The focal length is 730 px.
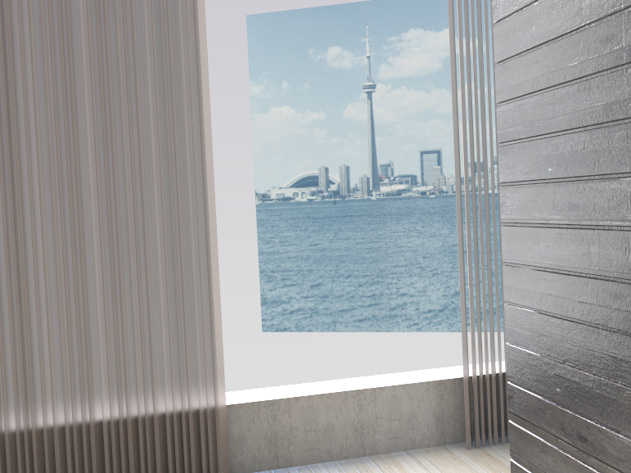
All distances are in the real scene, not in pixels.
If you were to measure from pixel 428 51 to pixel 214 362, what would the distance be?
30231mm

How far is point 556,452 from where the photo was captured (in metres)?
2.05

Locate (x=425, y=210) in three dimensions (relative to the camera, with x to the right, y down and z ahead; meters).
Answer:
(4.83, -1.13, 31.53)

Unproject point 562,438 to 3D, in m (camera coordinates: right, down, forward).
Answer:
(0.69, 0.56, 2.01)

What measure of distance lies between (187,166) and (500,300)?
29656mm

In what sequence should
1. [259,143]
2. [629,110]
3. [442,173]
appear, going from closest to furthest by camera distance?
[629,110]
[442,173]
[259,143]

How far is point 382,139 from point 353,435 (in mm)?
29716

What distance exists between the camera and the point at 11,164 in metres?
2.40

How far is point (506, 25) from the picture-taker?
2.19 metres

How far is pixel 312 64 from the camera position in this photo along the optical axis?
32.7 m

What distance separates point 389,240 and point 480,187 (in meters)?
29.4

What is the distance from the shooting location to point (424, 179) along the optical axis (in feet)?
103

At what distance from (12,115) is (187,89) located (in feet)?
1.87

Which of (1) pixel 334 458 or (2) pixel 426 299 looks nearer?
(1) pixel 334 458

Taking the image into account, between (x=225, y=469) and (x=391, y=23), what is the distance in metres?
30.9

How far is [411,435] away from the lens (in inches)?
111

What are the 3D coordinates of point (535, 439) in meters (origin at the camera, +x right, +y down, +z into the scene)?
(0.66, 0.61, 2.16)

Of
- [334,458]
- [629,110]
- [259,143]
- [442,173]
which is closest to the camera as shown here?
[629,110]

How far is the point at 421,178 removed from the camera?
31512 millimetres

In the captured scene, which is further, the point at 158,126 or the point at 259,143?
the point at 259,143

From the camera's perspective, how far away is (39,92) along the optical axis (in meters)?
2.42

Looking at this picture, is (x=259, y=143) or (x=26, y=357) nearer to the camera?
(x=26, y=357)

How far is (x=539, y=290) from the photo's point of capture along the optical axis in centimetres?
209
